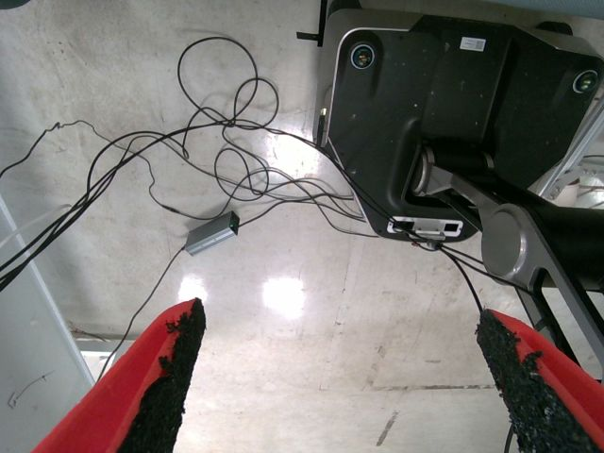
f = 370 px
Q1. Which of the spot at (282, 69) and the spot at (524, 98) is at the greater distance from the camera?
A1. The spot at (282, 69), it's more distant.

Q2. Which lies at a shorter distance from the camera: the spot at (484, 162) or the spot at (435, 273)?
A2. Should be the spot at (484, 162).

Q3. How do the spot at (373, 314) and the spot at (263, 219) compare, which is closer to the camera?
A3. The closer one is the spot at (263, 219).

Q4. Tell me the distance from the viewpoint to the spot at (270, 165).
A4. Approximately 1.24 m.

